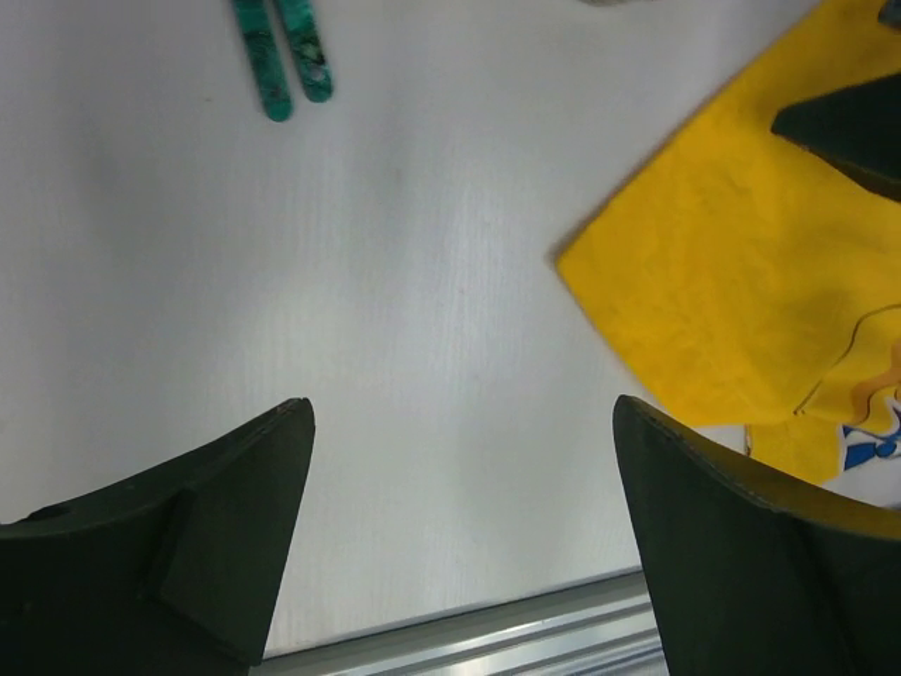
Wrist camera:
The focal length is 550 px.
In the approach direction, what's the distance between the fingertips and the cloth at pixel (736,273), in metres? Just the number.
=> 0.176
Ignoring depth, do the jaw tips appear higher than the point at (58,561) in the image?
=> Yes
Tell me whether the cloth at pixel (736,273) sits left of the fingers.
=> No
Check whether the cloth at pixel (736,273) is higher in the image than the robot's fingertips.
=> Yes
